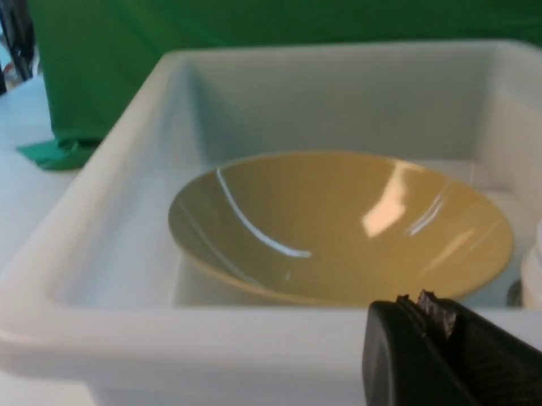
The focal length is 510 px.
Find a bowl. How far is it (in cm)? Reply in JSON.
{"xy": [341, 225], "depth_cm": 42.4}
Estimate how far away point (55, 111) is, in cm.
69.3
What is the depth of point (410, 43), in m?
0.59
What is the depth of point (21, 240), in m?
0.49
